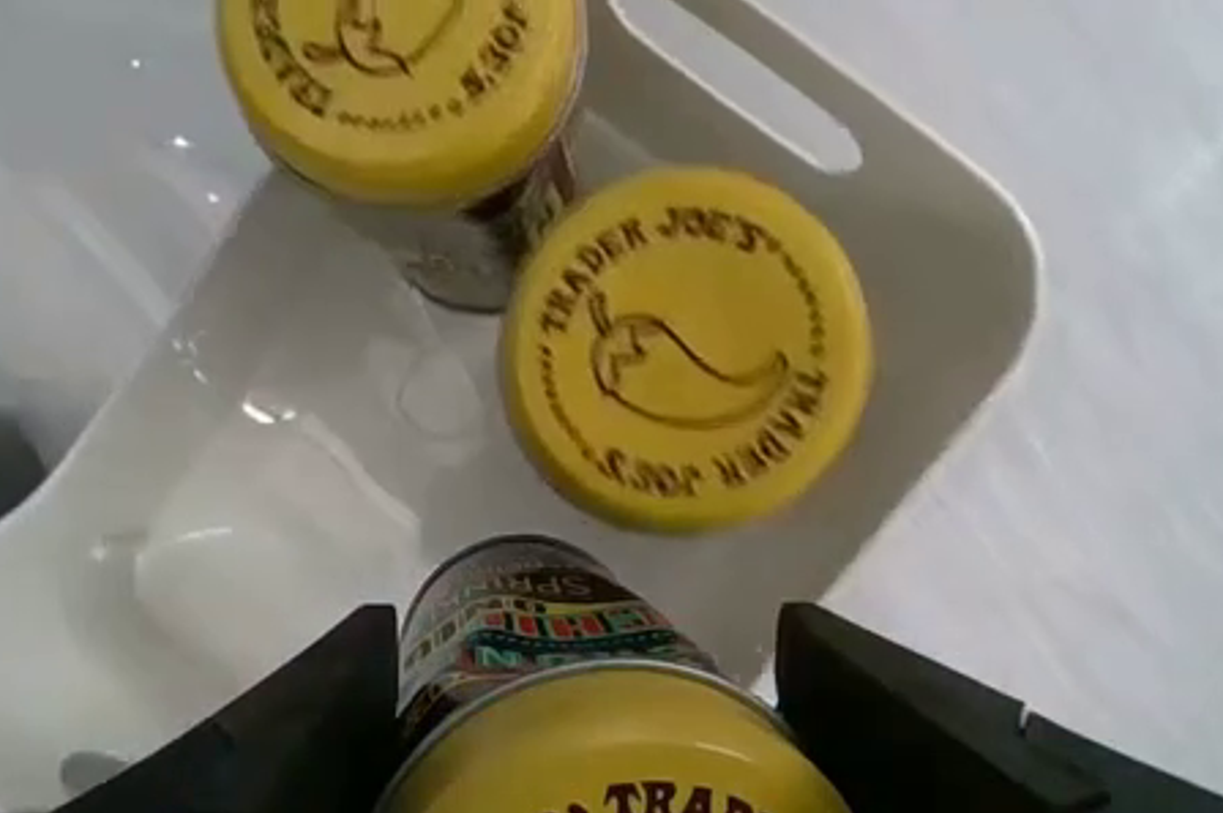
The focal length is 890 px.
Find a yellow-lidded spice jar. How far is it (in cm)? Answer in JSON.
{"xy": [683, 347], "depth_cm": 11.7}
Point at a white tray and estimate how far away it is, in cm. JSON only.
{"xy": [296, 459], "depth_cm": 23.6}
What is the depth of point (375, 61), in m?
0.116
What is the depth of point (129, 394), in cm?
19.0
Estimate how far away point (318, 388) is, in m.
0.234
